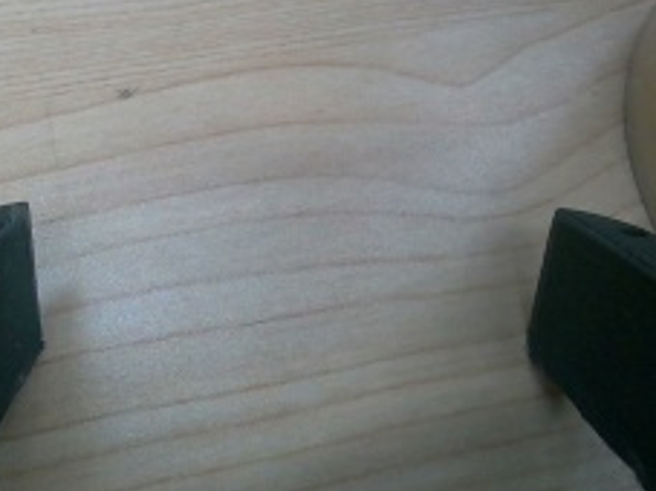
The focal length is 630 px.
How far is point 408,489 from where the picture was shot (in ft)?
0.314

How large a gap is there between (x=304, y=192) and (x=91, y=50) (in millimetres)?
53

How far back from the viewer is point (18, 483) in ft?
0.285

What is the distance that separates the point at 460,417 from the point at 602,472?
21mm

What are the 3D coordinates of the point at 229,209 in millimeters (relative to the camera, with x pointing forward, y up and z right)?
(110, 6, -18)

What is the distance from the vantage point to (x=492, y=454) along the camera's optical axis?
0.100m

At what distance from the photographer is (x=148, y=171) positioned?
0.364 feet

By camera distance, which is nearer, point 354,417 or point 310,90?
point 354,417

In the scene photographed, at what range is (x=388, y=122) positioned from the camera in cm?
12.2

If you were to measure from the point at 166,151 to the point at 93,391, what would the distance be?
0.045 m

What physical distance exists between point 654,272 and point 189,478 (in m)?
0.066

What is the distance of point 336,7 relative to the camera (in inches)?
5.25

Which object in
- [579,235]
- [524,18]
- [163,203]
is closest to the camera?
[579,235]

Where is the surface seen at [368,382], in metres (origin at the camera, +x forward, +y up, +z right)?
(0.101, -0.021, 0.006)

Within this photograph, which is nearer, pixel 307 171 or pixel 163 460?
pixel 163 460

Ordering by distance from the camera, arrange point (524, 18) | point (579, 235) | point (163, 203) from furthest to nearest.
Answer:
point (524, 18) → point (163, 203) → point (579, 235)

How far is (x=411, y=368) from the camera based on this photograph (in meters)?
0.103

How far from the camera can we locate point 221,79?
0.399ft

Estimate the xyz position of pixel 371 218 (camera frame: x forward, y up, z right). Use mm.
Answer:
(113, 5, 7)

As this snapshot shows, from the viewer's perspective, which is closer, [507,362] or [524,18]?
[507,362]

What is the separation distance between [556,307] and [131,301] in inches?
2.50

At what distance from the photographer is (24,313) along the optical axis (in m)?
0.080
